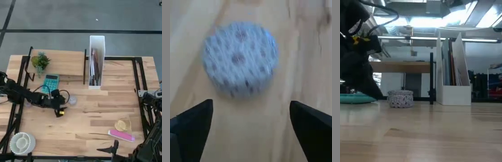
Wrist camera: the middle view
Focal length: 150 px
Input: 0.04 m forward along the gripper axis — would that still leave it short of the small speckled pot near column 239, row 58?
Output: no
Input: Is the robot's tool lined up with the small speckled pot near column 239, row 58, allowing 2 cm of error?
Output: no
